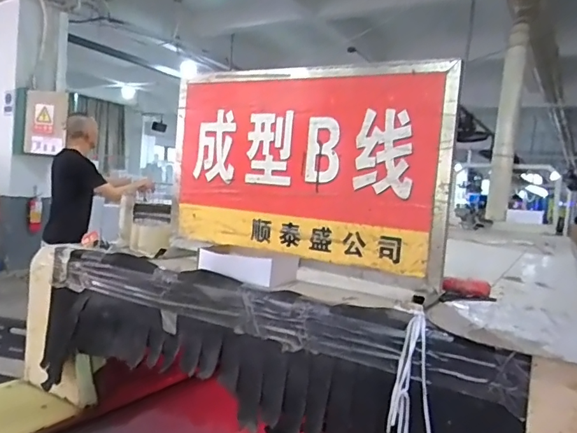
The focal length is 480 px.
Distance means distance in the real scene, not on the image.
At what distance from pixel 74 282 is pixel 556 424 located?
1.04 meters

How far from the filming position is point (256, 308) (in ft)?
3.02

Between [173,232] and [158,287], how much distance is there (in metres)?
0.26

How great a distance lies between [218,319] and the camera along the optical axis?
3.131 ft

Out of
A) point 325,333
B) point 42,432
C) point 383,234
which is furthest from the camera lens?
point 42,432

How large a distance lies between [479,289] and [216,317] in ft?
1.88

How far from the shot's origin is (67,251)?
1.22 metres

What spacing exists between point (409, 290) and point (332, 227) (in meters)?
0.21

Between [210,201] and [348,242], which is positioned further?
[210,201]

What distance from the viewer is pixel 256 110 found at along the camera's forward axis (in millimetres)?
1156

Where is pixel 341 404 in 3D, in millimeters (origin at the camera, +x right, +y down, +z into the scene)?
(93, 327, 837)

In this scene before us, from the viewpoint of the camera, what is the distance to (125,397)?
1225mm

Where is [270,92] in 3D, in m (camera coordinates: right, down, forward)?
(-0.043, -0.298, 1.148)

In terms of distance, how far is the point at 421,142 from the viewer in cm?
95.9

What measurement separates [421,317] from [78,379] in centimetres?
81.6

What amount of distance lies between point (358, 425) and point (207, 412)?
1.869 ft

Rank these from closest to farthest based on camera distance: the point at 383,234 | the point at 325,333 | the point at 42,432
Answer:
the point at 325,333
the point at 383,234
the point at 42,432

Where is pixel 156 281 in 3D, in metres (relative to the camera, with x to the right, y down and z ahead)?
(-0.287, 0.141, 1.046)

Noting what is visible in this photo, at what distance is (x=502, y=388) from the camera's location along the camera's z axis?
705 millimetres

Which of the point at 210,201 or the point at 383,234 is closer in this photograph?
the point at 383,234

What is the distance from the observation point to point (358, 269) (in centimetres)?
102.4

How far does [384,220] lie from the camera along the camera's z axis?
100.9 cm
